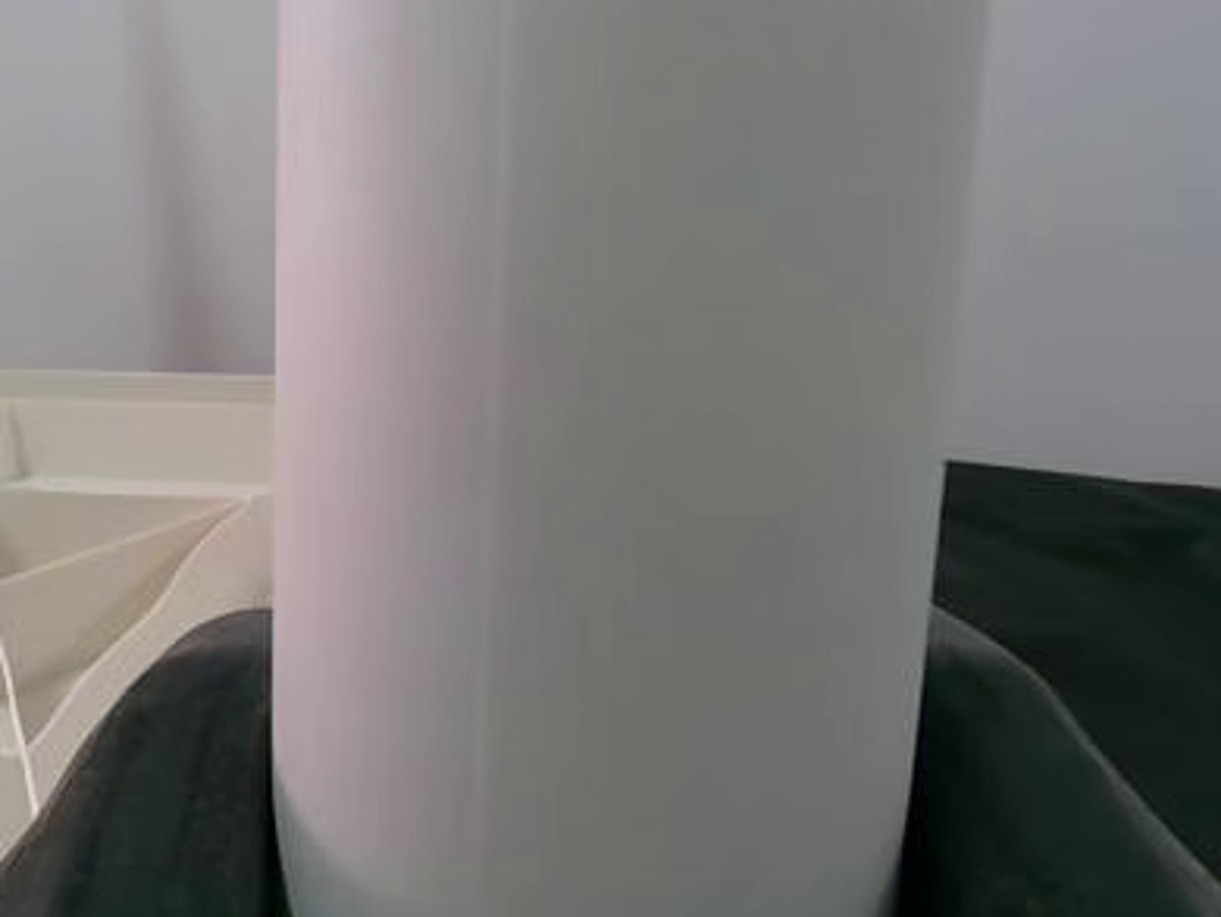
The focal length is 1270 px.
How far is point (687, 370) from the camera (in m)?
0.06
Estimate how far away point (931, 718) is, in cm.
6.9
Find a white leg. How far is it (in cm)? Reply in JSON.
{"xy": [630, 61], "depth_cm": 5.3}
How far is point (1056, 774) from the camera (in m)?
0.06
